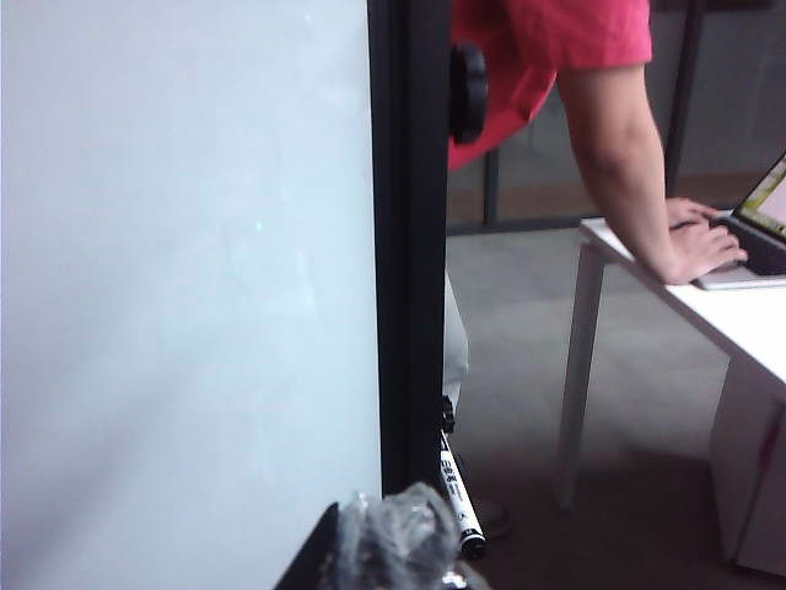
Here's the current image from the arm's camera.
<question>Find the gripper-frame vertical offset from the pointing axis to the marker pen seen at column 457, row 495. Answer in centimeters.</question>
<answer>21.5 down</answer>
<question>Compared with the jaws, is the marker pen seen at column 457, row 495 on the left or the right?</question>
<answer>right</answer>
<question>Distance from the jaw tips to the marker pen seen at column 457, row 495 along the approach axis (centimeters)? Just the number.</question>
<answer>17.6</answer>
